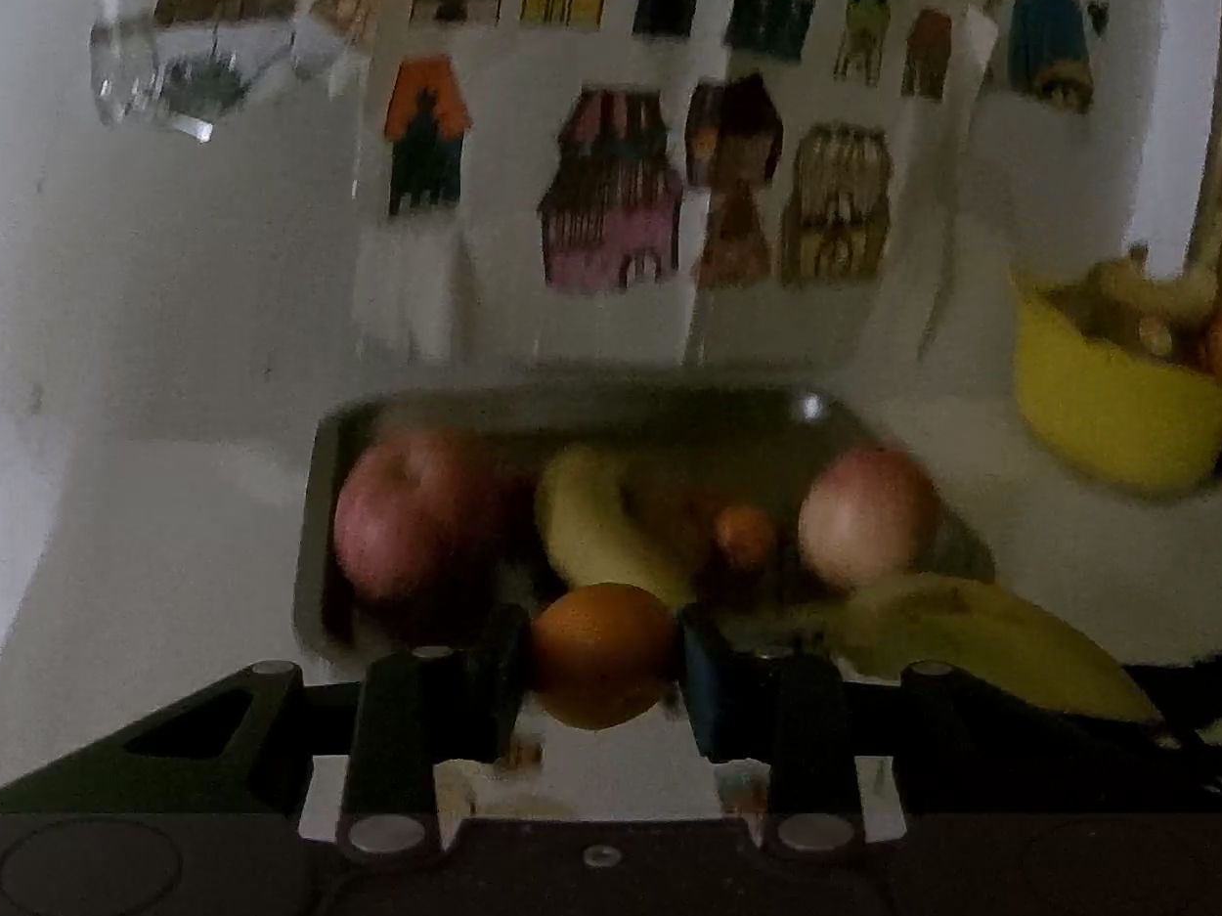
<question>If a point cloud filter discards everything nearer than a cutoff distance, which of the banana seen at x=591, y=539 or the small round orange tangerine seen at x=602, y=644 could survive while the other is cut?</question>
<answer>the banana</answer>
<question>Suppose the image is cut in two down the middle and only the right piece is saved. Is the yellow bowl seen at x=1140, y=423 in the saved piece?</question>
<answer>yes</answer>
<question>Would the claim 'the red apple seen at x=417, y=507 sits to the left of the small round orange tangerine seen at x=602, y=644 from the camera's view' be accurate?</question>
<answer>yes</answer>
